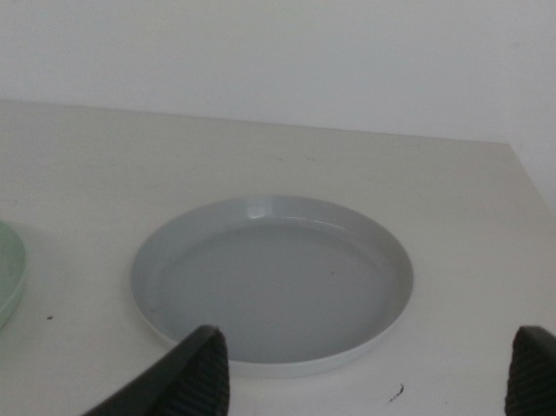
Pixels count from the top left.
What distance is the grey bowl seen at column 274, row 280 from the camera at?
=> 39.4 cm
In order to align with the grey bowl, should the arm translate left or right?
=> left
